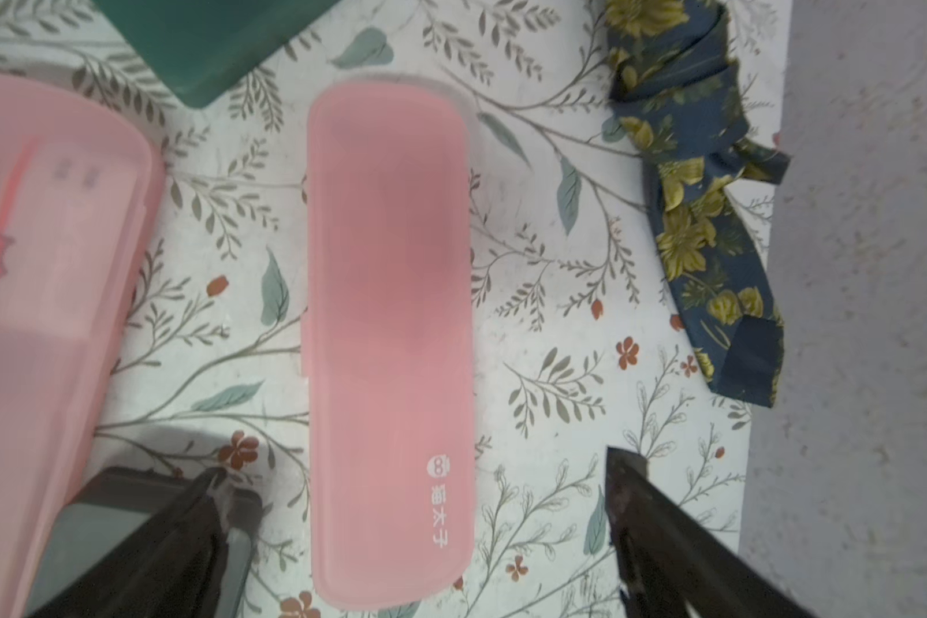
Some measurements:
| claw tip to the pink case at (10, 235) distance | 171 millimetres |
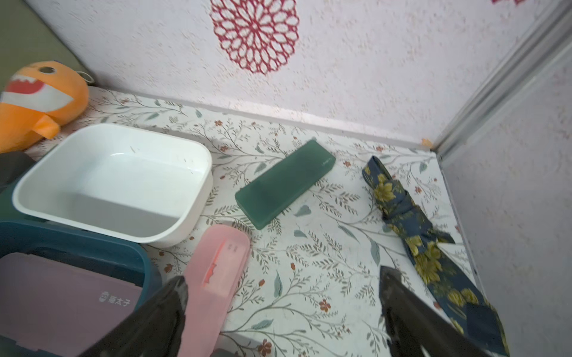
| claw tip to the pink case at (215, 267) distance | 223 millimetres |
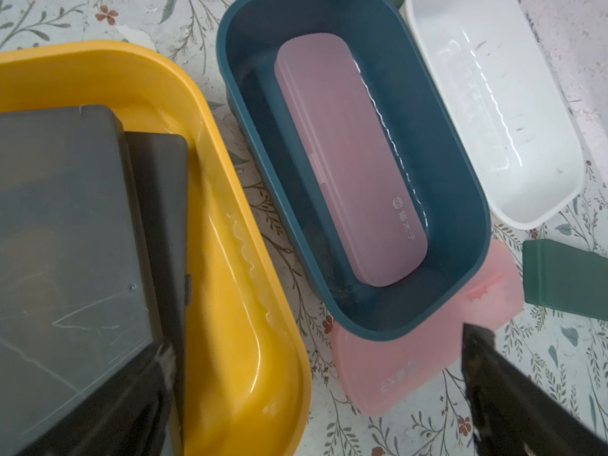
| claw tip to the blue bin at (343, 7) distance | 262 millimetres |
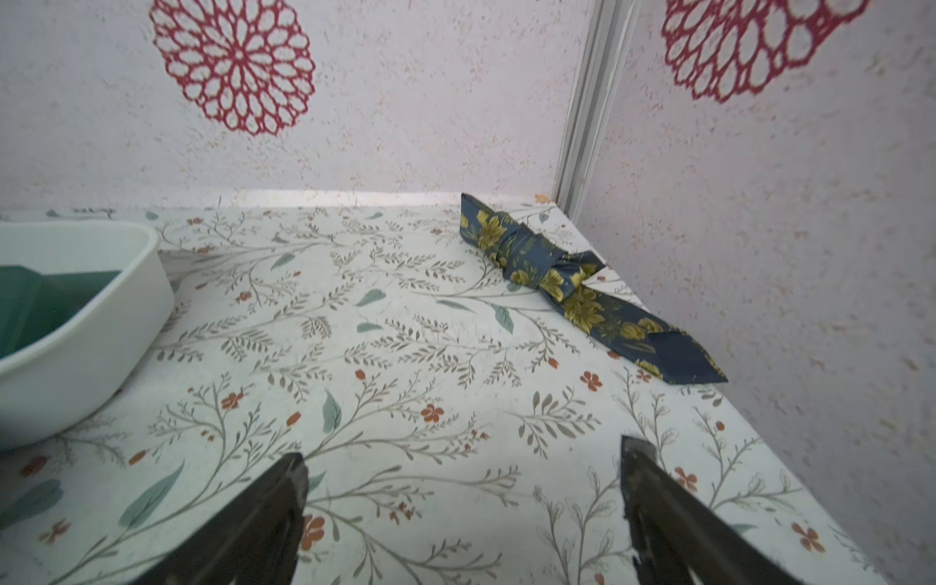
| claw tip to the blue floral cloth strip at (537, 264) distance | 248 millimetres |
